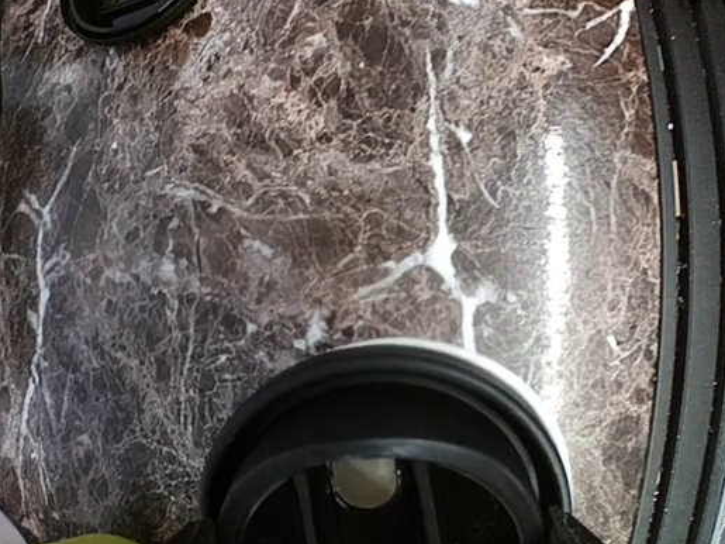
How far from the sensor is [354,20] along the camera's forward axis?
22.4cm

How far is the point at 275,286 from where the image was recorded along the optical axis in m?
0.222

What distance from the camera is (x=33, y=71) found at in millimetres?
239

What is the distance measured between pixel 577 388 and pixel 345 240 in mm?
130

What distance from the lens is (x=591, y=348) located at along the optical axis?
8.25 inches

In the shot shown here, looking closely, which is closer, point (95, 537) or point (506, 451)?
point (506, 451)

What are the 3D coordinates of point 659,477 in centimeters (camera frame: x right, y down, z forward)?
(15.6, 10.6, 20.4)

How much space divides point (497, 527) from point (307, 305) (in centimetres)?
14.3

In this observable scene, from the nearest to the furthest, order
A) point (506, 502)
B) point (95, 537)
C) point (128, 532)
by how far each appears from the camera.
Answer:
point (506, 502) → point (95, 537) → point (128, 532)

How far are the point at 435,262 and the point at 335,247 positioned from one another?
46 mm

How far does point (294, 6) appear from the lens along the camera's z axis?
0.227m

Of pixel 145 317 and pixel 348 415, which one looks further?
pixel 145 317

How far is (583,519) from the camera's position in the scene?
8.12 inches

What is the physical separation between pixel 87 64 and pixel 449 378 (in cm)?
26.8

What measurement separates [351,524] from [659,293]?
0.188 meters

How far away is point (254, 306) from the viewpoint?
222 millimetres

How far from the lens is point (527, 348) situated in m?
0.212

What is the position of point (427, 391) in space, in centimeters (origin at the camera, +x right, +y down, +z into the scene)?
(1.4, 2.5, 10.0)

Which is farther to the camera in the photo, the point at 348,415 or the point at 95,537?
the point at 95,537

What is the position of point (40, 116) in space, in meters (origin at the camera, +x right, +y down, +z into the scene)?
(-0.194, -0.095, 0.237)

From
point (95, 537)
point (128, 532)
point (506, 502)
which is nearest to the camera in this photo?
point (506, 502)

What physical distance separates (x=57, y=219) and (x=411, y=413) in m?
0.237

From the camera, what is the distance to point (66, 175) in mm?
234
